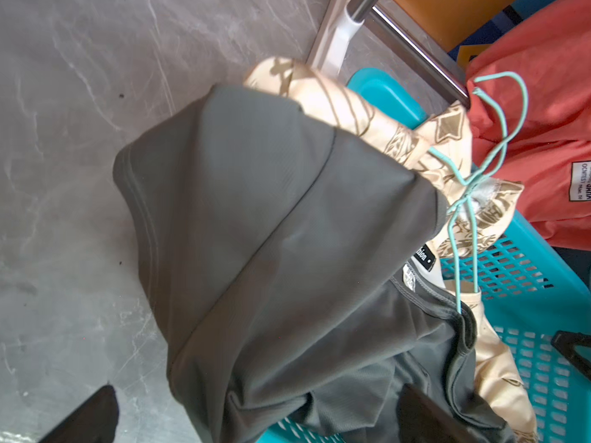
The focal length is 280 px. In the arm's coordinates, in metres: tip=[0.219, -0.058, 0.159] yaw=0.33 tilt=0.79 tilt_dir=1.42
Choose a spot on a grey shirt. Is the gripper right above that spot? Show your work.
Grey shirt: at (259, 236)
Spot straight below the gripper: (181, 346)
Error right in the image: about 0.009 m
Error up in the image: about 0.058 m
Image right, in the arm's axes = (cos(yaw), sin(yaw)) = (cos(0.33), sin(0.33)) = (0.946, 0.324)
Image up, in the arm's axes = (-sin(yaw), cos(yaw)) = (-0.324, 0.946)
Move = error right * image right + error up * image up = 0.009 * (0.946, 0.324) + 0.058 * (-0.324, 0.946) = (-0.010, 0.058) m
Target = tip + move = (0.219, -0.058) + (-0.010, 0.058) = (0.209, 0.000) m
Distance to move = sqrt((-0.010)^2 + 0.058^2) = 0.059 m
Lined up (within 0.02 m)? 0.059 >= 0.02, so no
